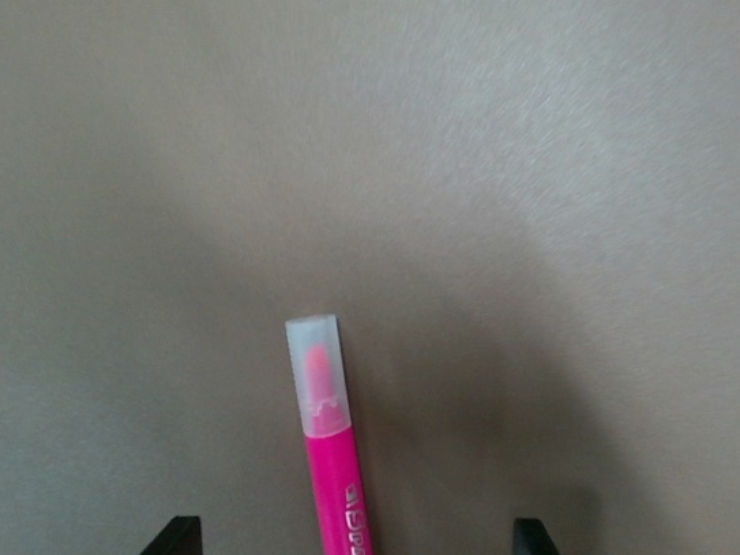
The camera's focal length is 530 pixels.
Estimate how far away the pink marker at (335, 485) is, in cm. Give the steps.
Actual size ~ 1.5 cm
Endpoints: (314, 489), (361, 482)
Size in pixels = sqrt((361 - 314)**2 + (489 - 482)**2) = 48 px
Depth = focal length * actual size / size in pixels = 530 * 1.5 / 48 = 16.6 cm
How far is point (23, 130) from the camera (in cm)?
17.0
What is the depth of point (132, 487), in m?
0.189
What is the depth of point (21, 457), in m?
0.195
